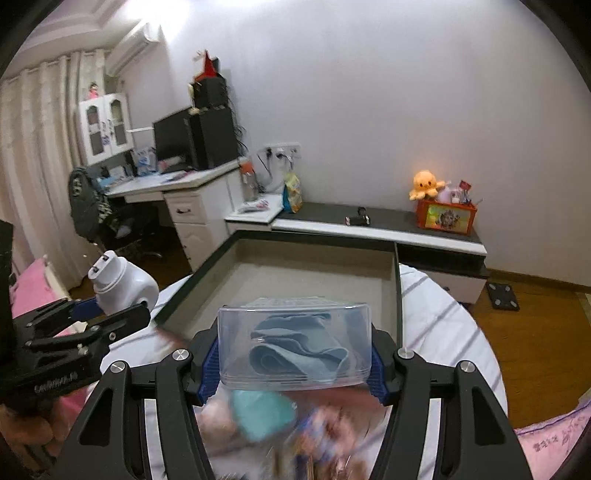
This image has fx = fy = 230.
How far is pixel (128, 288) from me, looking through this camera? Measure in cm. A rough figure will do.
about 13 centimeters
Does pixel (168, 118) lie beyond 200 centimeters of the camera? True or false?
false
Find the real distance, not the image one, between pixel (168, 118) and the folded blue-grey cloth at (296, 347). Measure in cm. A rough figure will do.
about 188 centimeters
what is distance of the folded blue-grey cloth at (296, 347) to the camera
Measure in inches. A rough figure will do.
about 3 inches
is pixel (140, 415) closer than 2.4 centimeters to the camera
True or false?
false
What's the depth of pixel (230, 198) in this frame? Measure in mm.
about 1350 millimeters
